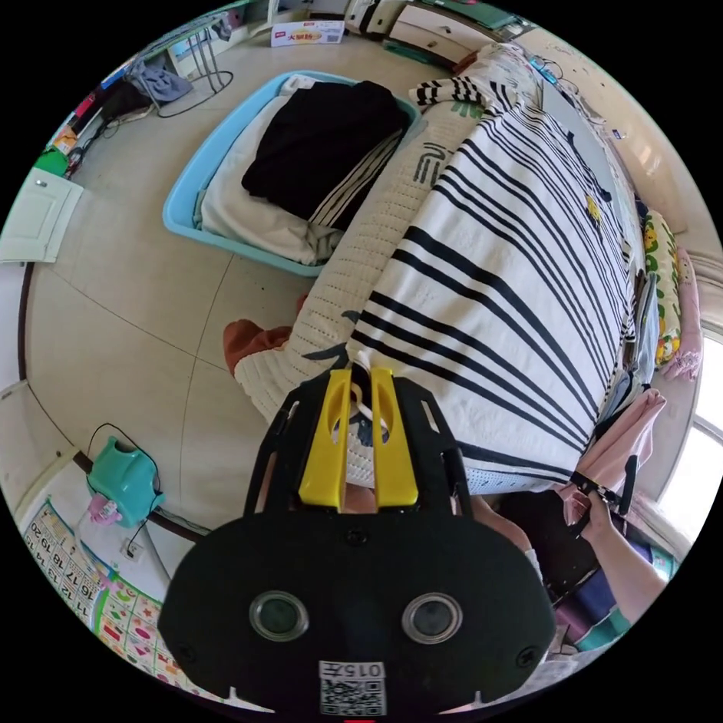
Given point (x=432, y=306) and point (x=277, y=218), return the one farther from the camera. point (x=277, y=218)
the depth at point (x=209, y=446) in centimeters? approx. 61 centimeters
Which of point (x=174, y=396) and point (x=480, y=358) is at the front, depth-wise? point (x=480, y=358)
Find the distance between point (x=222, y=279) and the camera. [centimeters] approx. 53 centimeters
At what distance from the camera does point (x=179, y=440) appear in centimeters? approx. 58 centimeters
